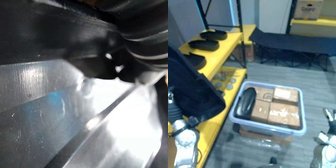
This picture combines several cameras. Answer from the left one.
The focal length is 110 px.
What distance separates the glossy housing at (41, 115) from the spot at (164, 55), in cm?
11.0
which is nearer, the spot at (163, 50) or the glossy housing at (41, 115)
spot at (163, 50)
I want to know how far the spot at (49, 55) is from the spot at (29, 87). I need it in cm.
3.4
